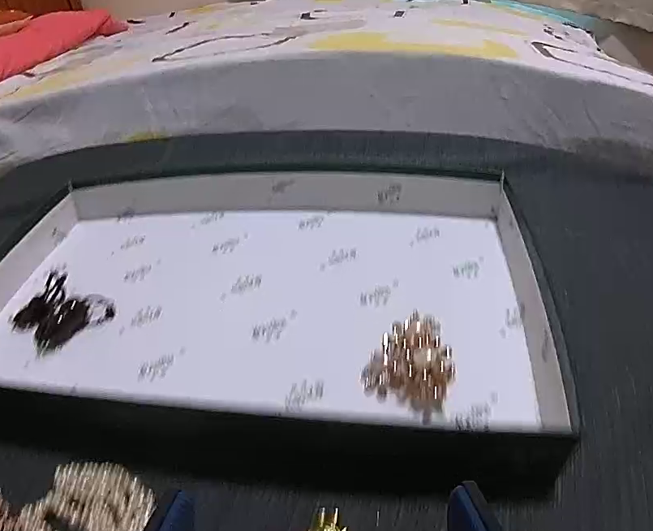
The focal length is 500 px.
Determine whether pixel (x=356, y=525) is positioned farther from the camera than pixel (x=519, y=274).
A. No B. Yes
A
From the camera's point of view, is pixel (x=579, y=185) more than 34 inches away?
A. Yes B. No
B
Less than 20 inches between the lens and pixel (x=388, y=317)?
A. No B. Yes
B
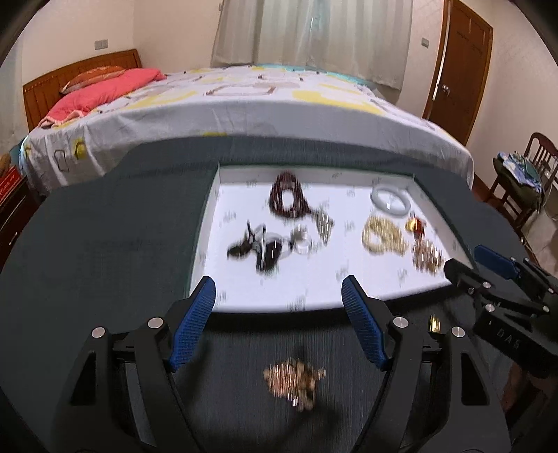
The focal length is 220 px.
Determine whether pixel (x=134, y=101) is positioned farther from the camera than pixel (x=182, y=59).
A. Yes B. No
B
From the camera's point of view, is pixel (x=356, y=149) more than 40 inches away?
A. No B. Yes
A
Less than 2.3 inches between the lens and pixel (x=300, y=372)?
A. No B. Yes
A
